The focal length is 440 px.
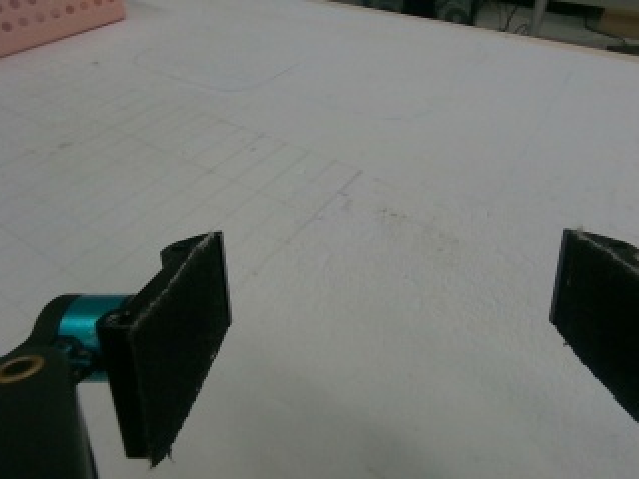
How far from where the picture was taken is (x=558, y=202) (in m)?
0.226

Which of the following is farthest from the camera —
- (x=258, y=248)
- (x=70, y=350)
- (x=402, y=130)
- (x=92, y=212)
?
(x=402, y=130)

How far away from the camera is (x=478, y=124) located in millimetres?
288

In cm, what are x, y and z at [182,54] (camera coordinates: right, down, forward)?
(-12.4, -16.9, 40.3)

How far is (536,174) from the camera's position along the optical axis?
0.804 feet

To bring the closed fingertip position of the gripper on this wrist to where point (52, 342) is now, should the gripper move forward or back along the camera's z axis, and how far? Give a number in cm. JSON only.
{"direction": "back", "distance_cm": 3.9}

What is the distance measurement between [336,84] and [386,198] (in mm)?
147

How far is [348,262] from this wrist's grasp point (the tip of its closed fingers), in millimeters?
93

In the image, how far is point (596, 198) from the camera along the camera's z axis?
22.7cm

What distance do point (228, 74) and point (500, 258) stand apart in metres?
0.274

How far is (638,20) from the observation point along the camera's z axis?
1.913 m

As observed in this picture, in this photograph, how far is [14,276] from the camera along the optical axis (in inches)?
8.30

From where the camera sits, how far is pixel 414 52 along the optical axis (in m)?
0.382

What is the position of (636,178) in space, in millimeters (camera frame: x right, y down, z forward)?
(182, -35, 237)

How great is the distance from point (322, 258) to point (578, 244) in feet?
0.428

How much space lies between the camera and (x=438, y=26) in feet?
1.413

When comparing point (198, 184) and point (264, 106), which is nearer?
point (198, 184)

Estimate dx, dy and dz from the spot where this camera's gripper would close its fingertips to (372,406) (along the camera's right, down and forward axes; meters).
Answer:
(0.003, 0.053, 0.042)

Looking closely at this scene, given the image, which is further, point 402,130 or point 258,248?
point 402,130

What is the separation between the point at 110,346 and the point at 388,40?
0.409 metres

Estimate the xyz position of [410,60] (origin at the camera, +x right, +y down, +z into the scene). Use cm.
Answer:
(7.9, -15.5, 37.0)

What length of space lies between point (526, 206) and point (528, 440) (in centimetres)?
12.7

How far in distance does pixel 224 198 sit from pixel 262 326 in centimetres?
9.1

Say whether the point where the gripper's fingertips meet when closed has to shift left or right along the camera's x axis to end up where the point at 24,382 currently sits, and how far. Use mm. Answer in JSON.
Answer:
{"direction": "left", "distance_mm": 54}

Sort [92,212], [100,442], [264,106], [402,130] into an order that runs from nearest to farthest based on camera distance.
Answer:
1. [100,442]
2. [92,212]
3. [402,130]
4. [264,106]

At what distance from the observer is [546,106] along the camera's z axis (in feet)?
0.990

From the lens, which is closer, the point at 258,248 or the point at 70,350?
the point at 70,350
